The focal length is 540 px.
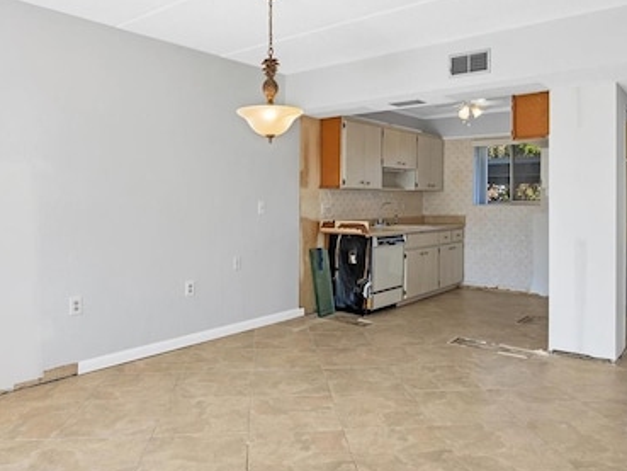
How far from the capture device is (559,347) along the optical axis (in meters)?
4.35

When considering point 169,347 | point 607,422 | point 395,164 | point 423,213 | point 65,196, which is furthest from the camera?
point 423,213

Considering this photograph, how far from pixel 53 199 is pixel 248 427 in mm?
2038

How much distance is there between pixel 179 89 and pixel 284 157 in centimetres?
137

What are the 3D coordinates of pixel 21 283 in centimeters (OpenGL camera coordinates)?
(-191, -31, -354)

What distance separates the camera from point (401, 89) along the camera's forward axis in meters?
4.46

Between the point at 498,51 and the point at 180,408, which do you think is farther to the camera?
the point at 498,51

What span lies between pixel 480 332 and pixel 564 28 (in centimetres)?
276

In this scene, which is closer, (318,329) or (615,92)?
(615,92)

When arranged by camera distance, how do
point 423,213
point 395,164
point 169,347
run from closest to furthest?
point 169,347 → point 395,164 → point 423,213

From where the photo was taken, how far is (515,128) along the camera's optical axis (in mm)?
4535

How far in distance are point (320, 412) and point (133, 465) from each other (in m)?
1.08

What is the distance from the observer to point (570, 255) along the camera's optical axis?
4.24 metres

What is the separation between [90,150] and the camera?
3.85 meters

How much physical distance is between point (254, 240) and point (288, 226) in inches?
19.7

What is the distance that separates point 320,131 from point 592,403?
3.72 m

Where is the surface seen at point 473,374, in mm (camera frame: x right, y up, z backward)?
(1119, -971, -3865)

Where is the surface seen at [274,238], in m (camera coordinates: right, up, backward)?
(-0.39, -0.03, -5.36)

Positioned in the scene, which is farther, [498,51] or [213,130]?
[213,130]

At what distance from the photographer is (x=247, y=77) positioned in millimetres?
5005

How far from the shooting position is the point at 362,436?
288 cm

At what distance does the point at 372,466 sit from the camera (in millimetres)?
2554

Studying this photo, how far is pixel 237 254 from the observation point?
4978mm
